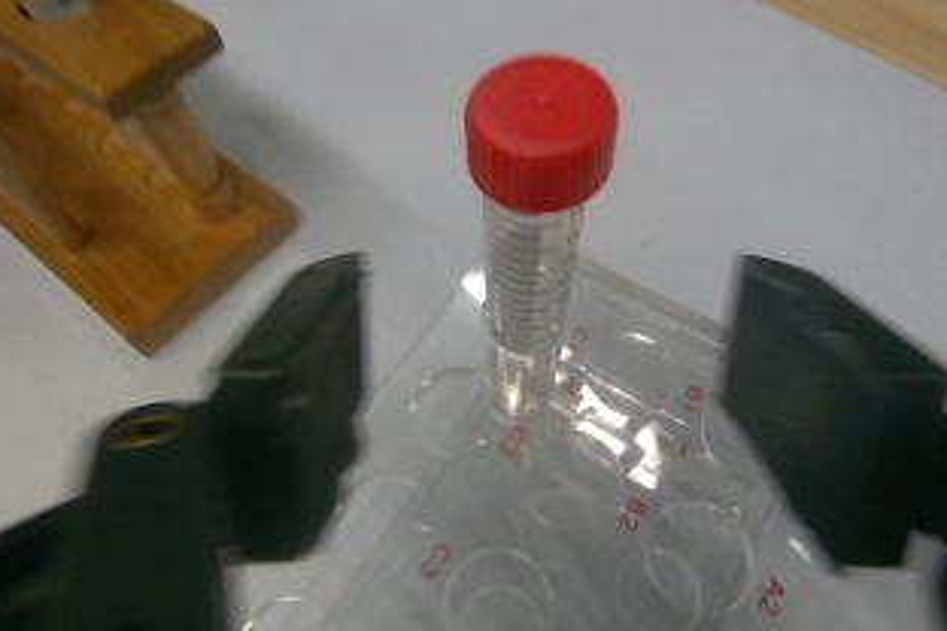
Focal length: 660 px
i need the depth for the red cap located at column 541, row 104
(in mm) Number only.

87

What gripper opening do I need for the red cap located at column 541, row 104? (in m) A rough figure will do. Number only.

0.02

